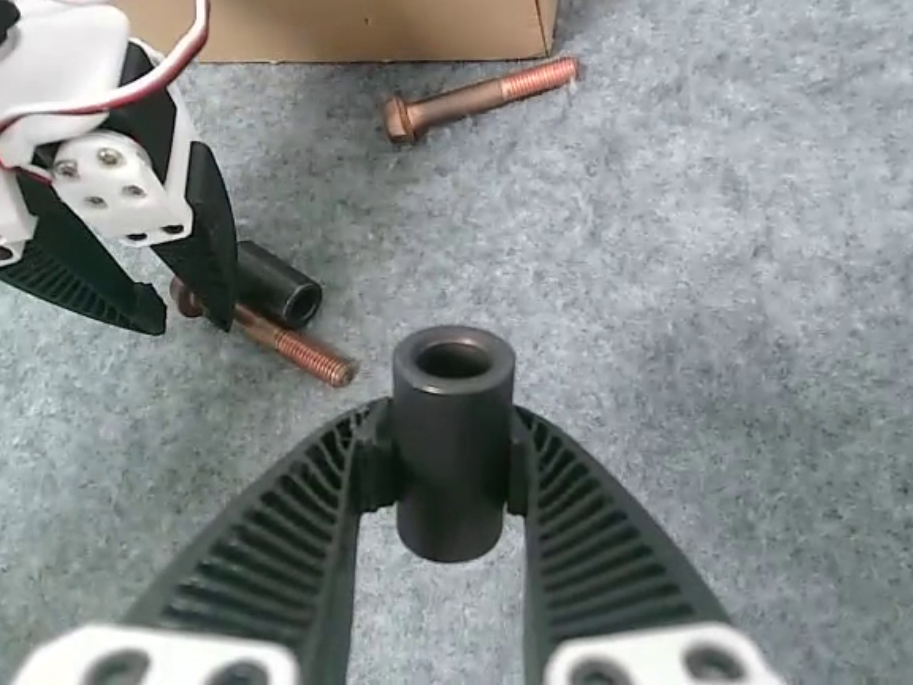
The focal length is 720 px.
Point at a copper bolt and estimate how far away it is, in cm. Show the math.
Position in the image: (408, 121)
Opposite edges: (386, 123), (573, 80)
Apparent span = √((573 - 386)² + (123 - 80)²) = 192 px
Real span ≈ 7.2 cm
Distance from the camera = focal length · real span / apparent span = 720 · 7.2 / 192 = 27.0 cm
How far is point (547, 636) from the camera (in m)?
0.08
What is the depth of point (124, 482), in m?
0.25
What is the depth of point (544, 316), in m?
0.24
